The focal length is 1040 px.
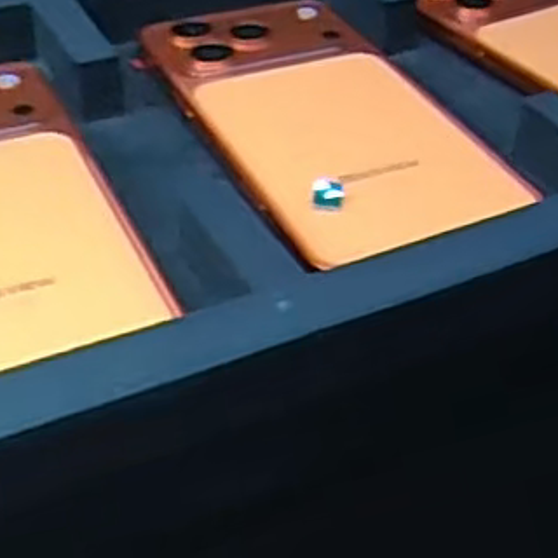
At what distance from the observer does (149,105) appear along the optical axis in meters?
0.36

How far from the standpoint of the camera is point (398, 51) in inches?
15.38

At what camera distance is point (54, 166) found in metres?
0.31

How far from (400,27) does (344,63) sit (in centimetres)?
3.6

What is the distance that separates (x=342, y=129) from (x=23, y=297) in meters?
0.12

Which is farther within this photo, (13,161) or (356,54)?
(356,54)

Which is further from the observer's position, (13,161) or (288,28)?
(288,28)

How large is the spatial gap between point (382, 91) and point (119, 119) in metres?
0.09

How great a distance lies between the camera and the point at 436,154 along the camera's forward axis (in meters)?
0.32

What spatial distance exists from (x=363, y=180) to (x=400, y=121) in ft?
0.13

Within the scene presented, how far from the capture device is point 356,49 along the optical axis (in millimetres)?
376

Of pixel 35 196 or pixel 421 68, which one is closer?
pixel 35 196

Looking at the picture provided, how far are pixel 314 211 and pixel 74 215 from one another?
0.217ft

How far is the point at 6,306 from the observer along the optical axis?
0.872 feet

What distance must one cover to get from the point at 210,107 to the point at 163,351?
0.13 m

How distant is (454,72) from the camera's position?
1.263 feet

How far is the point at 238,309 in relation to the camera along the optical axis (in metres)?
0.24

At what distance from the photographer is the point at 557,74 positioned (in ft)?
1.18

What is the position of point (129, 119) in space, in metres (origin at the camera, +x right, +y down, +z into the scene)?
(-0.049, -0.054, 0.357)

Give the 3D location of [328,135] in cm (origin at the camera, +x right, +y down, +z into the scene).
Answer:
(1.6, -4.5, 32.9)

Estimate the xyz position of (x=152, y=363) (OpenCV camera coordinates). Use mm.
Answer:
(-27, 18, 230)
